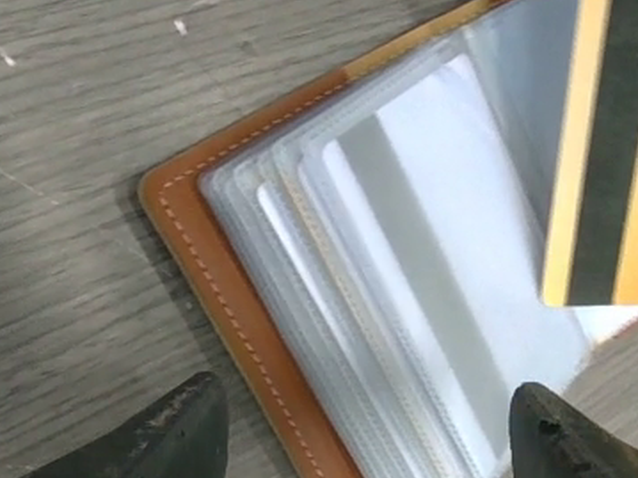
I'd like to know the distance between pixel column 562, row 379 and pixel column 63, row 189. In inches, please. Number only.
5.0

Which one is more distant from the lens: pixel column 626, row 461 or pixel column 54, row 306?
pixel column 54, row 306

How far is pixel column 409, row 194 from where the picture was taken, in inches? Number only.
6.5

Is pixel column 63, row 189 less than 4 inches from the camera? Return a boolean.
False

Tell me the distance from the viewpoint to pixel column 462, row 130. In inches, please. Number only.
7.0

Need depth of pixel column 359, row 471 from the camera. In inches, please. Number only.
7.0

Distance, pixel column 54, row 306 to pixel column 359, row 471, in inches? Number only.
3.0

